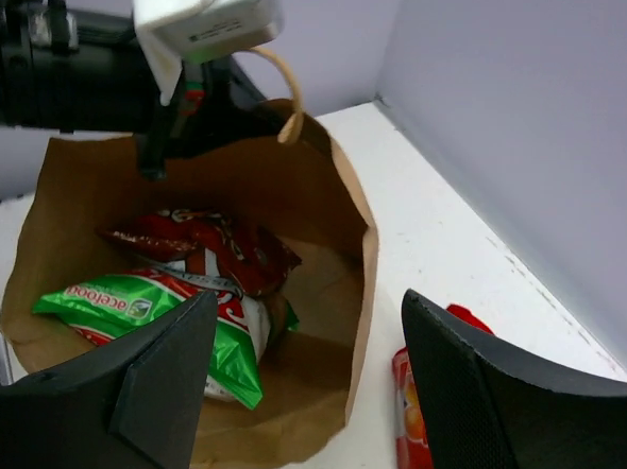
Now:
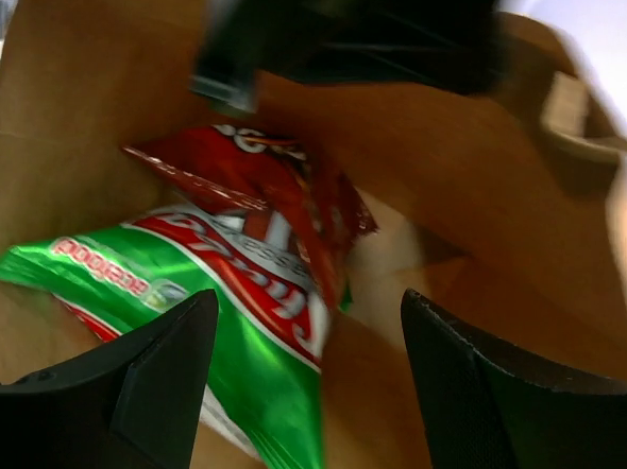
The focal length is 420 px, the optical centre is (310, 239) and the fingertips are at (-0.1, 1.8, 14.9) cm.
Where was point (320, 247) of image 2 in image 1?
[245, 269]
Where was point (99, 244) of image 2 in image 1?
[93, 285]
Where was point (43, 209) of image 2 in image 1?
[56, 273]
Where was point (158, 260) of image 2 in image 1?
[132, 288]
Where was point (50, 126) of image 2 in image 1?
[58, 224]
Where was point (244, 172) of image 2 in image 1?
[179, 231]
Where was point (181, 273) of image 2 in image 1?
[147, 292]
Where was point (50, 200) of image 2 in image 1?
[60, 267]
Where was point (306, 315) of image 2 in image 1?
[239, 306]
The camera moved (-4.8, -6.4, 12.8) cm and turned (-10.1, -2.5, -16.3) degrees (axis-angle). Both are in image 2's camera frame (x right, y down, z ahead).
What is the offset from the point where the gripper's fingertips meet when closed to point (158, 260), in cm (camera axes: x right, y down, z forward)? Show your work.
Match in image 1: (132, 288)
Lens distortion: small
Without the rotation = (132, 288) rotated by (10.1, 2.5, 16.3) degrees = (156, 166)
Disparity in y = 166 − 260 = -94 px
Pixels from centre = 166 − 239 = -73 px
Depth = (focal length × move down − pixels from centre × move ahead) / disparity = (420 × (-6.4) − (-73) × 12.8) / (-94) = (-2688 − (-934.4)) / (-94) = -1753.6 / (-94) = 18.7 cm
Right of the camera = (x − centre x) × depth / focal length = (158 − 310) × 18.7 / 420 = -6.8 cm
Down from the camera = (y − centre y) × depth / focal length = (260 − 239) × 18.7 / 420 = 0.9 cm
Offset = (right, down, depth) − fingertips = (-6.8, 0.9, 18.7) − (-0.1, 1.8, 14.9) = (-6.7, -0.9, 3.8) cm
Between the fingers? no
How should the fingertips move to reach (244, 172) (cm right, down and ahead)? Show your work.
Match in image 1: (179, 231)
Lens distortion: small
Without the rotation = (179, 231) rotated by (10.1, 2.5, 16.3) degrees = (214, 123)
Disparity in y = 123 − 172 = -49 px
Pixels from centre = 123 − 239 = -116 px
Depth = (focal length × move down − pixels from centre × move ahead) / disparity = (420 × (-6.4) − (-116) × 12.8) / (-49) = (-2688 − (-1484.8)) / (-49) = -1203.2 / (-49) = 24.6 cm
Right of the camera = (x − centre x) × depth / focal length = (244 − 310) × 24.6 / 420 = -3.9 cm
Down from the camera = (y − centre y) × depth / focal length = (172 − 239) × 24.6 / 420 = -3.9 cm
Offset = (right, down, depth) − fingertips = (-3.9, -3.9, 24.6) − (-0.1, 1.8, 14.9) = (-3.8, -5.7, 9.7) cm
Between the fingers? no
